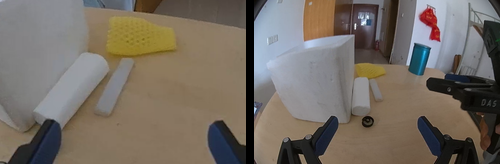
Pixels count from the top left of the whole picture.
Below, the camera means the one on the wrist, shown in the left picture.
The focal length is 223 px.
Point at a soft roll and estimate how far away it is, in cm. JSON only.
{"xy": [72, 88], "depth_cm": 26.6}
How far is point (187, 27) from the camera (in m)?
0.418
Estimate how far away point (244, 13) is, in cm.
202.2
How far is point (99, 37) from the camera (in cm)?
41.2
